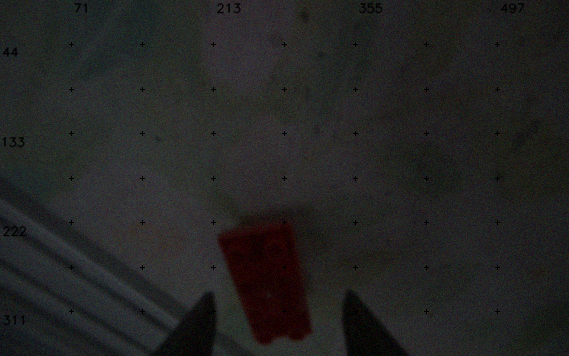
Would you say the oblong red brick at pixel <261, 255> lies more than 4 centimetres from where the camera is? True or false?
True

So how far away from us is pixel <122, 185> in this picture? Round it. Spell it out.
Ten centimetres

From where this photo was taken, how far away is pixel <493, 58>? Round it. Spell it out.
Seven centimetres

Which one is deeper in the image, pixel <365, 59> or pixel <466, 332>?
Pixel <466, 332>

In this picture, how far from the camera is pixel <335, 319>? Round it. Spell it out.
Thirteen centimetres

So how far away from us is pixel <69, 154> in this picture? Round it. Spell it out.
Nine centimetres

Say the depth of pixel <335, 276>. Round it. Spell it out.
Eleven centimetres

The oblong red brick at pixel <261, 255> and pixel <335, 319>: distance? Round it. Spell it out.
Eight centimetres

